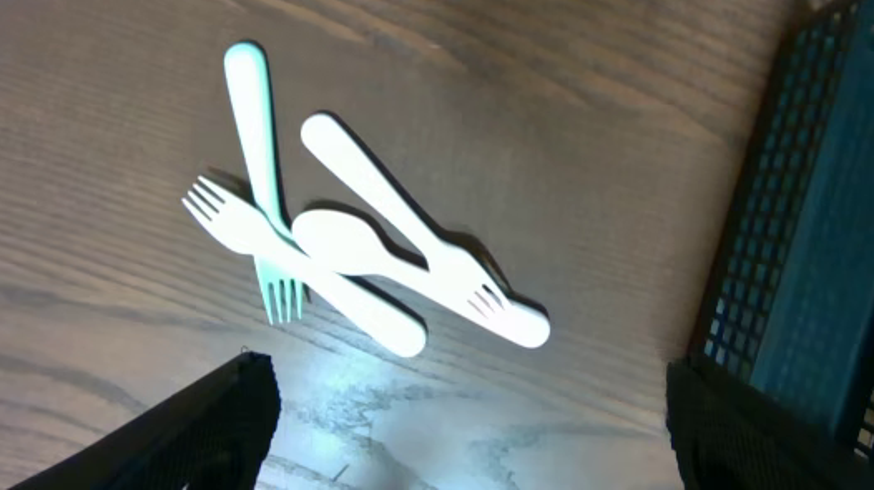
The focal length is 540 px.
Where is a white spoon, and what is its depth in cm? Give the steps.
Pixel: (334, 235)
Endpoints: (294, 221), (547, 333)
Span in pixels = √((547 - 294)² + (333 - 221)²) = 277 px
True span ≈ 16.1 cm
Distance = focal length · true span / span in pixels = 540 · 16.1 / 277 = 31.4 cm
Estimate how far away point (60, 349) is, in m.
0.312
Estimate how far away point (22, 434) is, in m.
0.312
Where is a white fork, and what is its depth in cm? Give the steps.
Pixel: (231, 218)
Endpoints: (188, 192), (422, 348)
Span in pixels = √((422 - 188)² + (348 - 192)²) = 281 px
True span ≈ 16.1 cm
Distance = focal length · true span / span in pixels = 540 · 16.1 / 281 = 30.9 cm
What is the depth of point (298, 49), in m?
0.315
